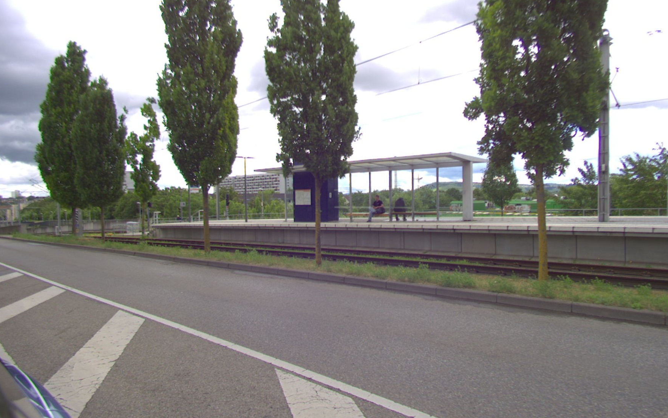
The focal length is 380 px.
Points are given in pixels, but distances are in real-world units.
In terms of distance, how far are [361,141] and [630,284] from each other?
23.5 feet

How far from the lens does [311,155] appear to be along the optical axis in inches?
377

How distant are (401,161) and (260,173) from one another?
8.44 meters

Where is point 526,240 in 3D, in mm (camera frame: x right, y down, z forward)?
(6318, 1006, 12317)

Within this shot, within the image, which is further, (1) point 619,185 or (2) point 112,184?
(1) point 619,185

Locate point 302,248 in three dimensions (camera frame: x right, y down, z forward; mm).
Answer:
(-1478, 1843, 18056)

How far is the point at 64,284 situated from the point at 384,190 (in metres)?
13.1

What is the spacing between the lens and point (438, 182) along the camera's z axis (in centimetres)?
1648

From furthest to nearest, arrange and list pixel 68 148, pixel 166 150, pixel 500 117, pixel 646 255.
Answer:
pixel 68 148, pixel 166 150, pixel 646 255, pixel 500 117

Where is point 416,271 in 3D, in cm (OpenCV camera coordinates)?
(245, 180, 1119)

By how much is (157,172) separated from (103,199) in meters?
5.05

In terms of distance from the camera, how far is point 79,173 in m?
20.7

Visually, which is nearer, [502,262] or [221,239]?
[502,262]

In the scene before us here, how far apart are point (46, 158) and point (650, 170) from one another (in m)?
35.6

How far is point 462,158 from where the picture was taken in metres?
14.6

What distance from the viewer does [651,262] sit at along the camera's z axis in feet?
33.8

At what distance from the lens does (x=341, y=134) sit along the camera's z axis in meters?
9.71

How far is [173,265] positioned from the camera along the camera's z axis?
1181 cm

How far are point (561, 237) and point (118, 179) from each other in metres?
21.3

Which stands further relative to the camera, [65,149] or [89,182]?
[65,149]

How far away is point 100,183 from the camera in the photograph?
20276 mm

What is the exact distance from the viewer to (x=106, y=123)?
20.4 m

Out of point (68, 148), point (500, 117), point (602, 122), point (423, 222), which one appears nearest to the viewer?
point (602, 122)
